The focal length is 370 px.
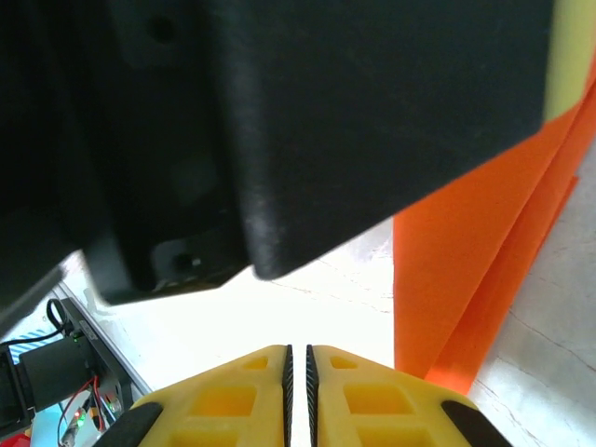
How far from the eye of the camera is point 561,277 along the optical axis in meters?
0.08

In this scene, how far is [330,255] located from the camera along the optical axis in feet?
0.42

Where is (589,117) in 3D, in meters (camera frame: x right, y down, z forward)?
(0.057, -0.021, 0.071)

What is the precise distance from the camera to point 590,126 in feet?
0.23

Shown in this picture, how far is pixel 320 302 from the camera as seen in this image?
13.5cm

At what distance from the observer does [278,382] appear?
70 millimetres

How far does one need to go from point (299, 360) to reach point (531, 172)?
111 millimetres

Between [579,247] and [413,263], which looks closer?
[579,247]

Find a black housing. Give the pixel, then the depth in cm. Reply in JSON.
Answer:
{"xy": [280, 120], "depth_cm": 3.6}

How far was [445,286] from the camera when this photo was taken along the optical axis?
99mm

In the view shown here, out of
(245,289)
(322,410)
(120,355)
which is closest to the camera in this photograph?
(322,410)

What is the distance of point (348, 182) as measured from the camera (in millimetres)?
39

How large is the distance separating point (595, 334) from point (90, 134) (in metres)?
0.10

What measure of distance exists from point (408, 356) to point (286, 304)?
0.06 metres

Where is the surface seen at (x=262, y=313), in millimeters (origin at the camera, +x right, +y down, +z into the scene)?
(-14, 40, 164)

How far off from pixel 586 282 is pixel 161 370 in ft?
0.90

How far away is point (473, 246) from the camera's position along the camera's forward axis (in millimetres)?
92

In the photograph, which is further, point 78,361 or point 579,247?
point 78,361
